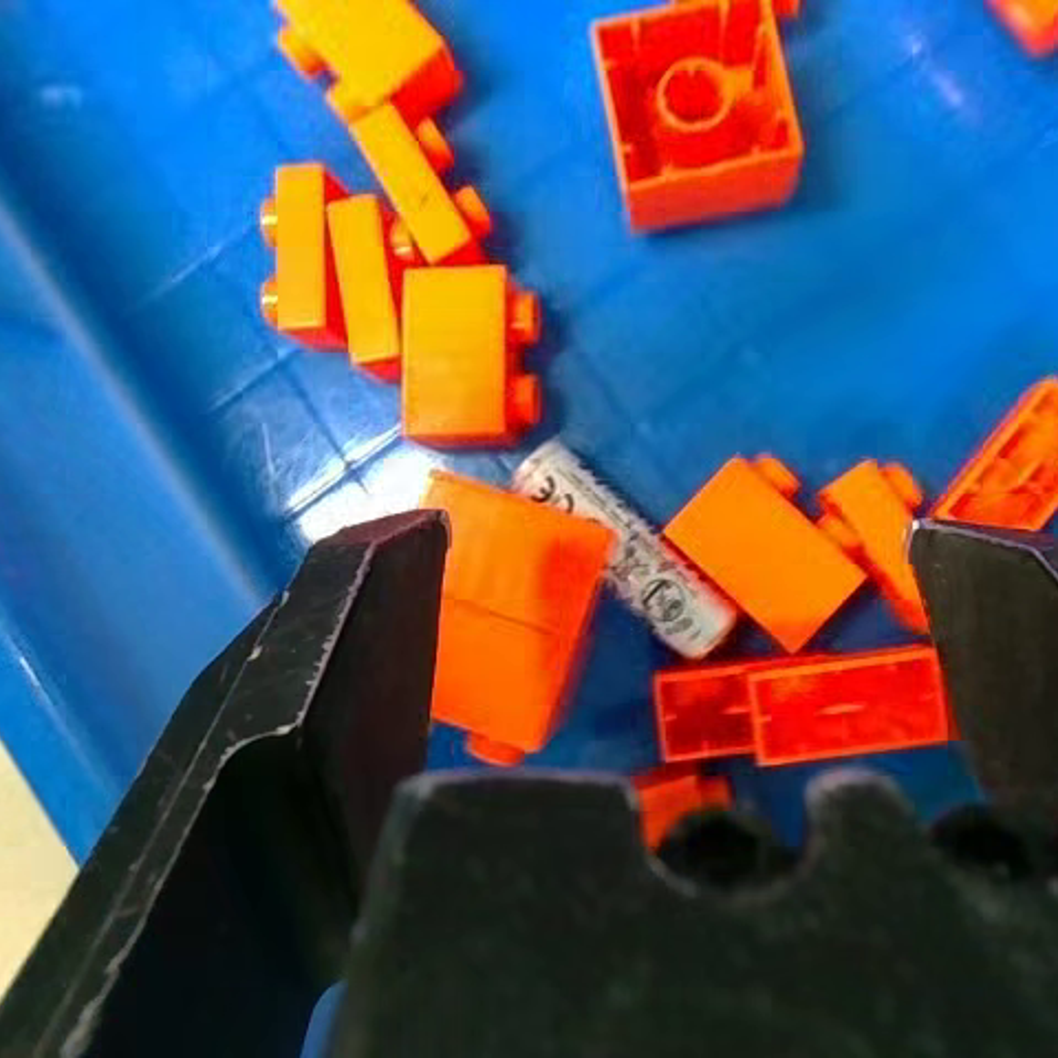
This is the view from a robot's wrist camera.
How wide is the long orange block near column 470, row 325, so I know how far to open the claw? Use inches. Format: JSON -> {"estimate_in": 0.8}
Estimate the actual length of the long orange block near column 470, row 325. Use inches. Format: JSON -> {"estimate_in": 1.2}
